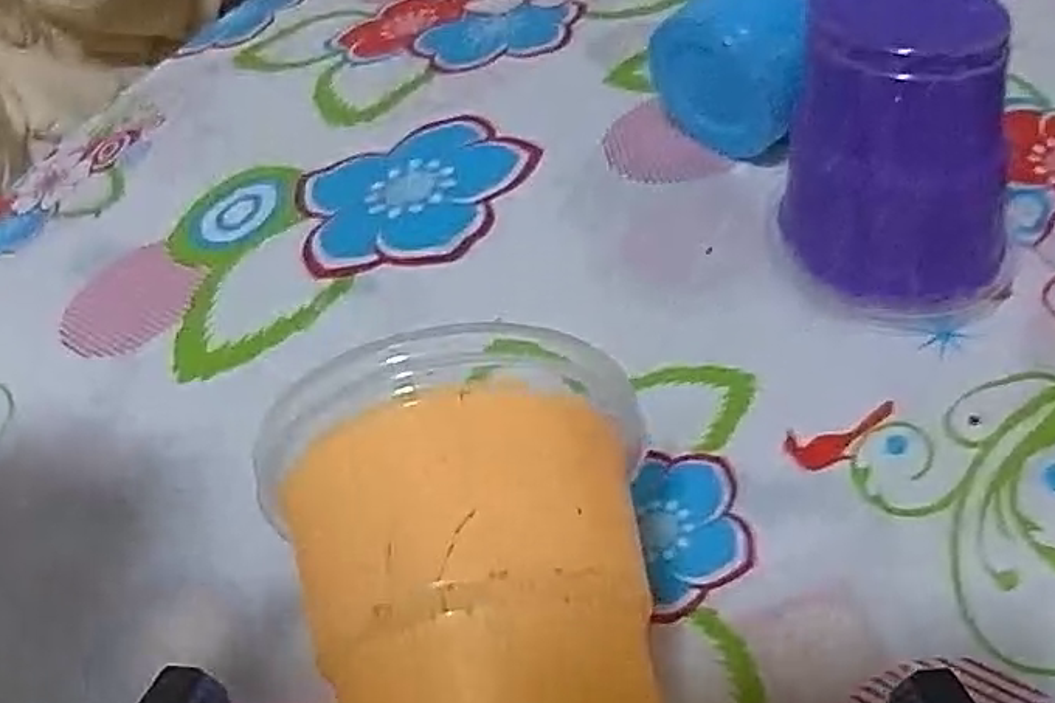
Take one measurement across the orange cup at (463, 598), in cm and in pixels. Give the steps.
True span ≈ 5.9 cm
Opposite edges: (309, 637), (643, 553)
Span in the image = √((643 − 309)² + (637 − 553)²) = 344 px
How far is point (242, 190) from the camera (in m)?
0.346
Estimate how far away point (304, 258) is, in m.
0.308
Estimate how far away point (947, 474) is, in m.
0.214
